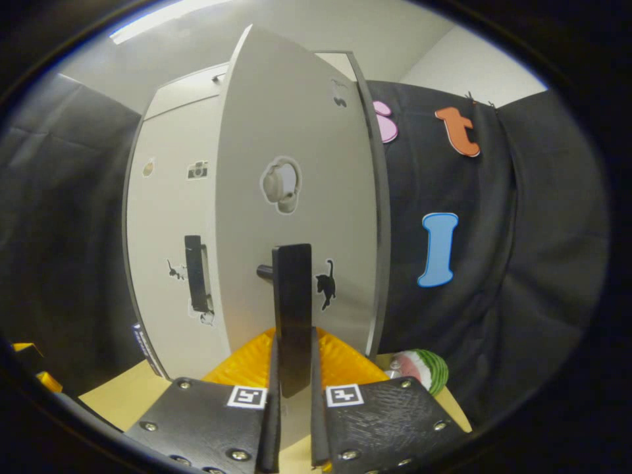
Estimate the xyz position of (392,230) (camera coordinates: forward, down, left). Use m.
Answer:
(0.695, -0.025, -0.263)

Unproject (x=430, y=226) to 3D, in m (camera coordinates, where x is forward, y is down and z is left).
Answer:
(0.669, -0.043, -0.408)

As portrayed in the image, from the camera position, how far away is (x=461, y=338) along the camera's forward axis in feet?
2.298

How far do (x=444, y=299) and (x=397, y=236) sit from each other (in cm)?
36.3

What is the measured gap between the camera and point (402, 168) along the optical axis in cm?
66.1

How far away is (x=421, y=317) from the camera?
2.363 ft

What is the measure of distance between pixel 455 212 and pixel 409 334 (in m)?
0.579

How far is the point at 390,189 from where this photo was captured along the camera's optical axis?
2.222ft

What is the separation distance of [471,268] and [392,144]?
0.605m

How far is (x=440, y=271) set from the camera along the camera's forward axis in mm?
683

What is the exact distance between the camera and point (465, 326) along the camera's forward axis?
2.265 ft

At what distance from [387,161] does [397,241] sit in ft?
1.039

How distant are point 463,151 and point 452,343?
0.935 m

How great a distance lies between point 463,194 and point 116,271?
5.115ft

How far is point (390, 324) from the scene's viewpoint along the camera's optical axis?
0.743 meters

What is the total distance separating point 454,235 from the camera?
2.155ft

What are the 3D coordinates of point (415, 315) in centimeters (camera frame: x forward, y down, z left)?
(72.3, 34.9, -40.6)

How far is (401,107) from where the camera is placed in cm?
63.5
